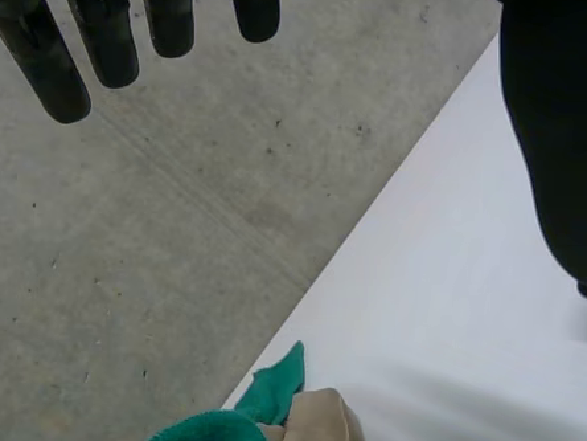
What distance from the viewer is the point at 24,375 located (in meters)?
0.55

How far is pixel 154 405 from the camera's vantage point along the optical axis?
1.956ft

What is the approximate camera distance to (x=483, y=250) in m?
0.41

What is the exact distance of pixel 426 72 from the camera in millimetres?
768

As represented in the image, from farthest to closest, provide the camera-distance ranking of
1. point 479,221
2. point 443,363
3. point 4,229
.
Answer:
point 4,229 → point 479,221 → point 443,363

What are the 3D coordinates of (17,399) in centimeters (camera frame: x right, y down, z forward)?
(-30.1, 19.5, 54.5)

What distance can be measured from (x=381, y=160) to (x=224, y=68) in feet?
0.81

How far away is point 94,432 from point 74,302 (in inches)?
5.88

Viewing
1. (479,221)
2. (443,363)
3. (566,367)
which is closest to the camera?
(566,367)

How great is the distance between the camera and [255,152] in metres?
0.67

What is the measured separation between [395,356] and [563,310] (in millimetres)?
136

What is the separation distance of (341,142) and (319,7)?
7.30 inches

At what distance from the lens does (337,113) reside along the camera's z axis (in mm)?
711

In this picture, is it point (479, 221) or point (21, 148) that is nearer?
point (479, 221)

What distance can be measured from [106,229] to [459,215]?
0.39 meters

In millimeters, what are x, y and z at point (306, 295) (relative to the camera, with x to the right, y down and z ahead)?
(16, 97, 668)

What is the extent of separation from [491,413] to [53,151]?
0.52 m

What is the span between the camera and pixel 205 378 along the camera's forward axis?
2.035 ft

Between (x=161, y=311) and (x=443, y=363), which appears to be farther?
(x=161, y=311)

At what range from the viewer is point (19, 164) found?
1.853ft

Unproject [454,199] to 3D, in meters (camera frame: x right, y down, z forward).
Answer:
(0.157, -0.020, 0.515)

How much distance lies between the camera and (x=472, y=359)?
0.33m

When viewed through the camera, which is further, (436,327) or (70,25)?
(70,25)
